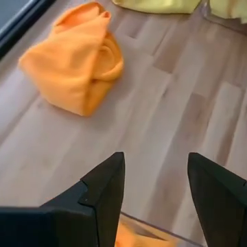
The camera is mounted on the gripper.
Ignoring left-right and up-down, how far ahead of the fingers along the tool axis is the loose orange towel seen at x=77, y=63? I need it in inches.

9.9 inches.

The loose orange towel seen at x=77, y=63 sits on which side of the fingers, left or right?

Left.

